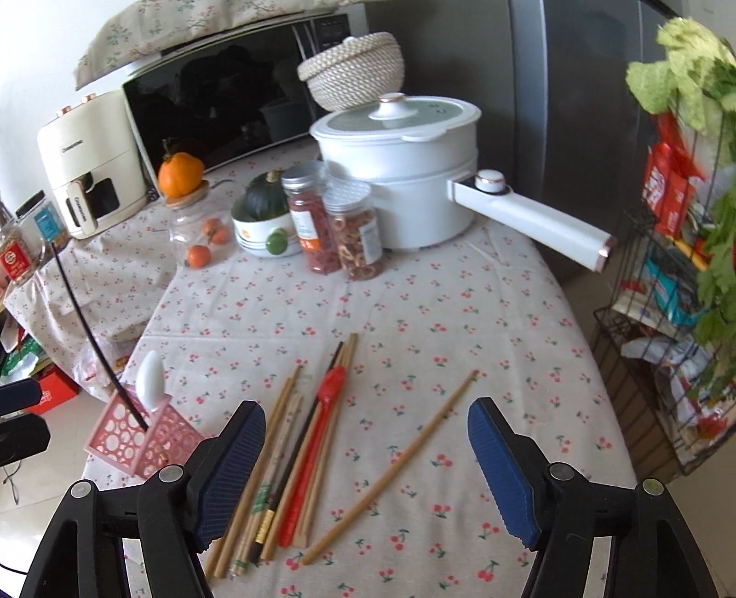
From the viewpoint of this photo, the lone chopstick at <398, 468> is 0.259 metres away.
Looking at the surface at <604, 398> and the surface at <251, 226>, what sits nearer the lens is the surface at <604, 398>.
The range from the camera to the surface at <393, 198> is 0.397 metres.
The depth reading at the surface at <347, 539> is 0.222 metres.
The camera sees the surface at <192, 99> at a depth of 0.461 metres.
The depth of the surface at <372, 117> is 0.409 metres.
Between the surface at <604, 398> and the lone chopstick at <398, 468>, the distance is 0.209 metres.
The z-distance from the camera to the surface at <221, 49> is 0.423 metres.
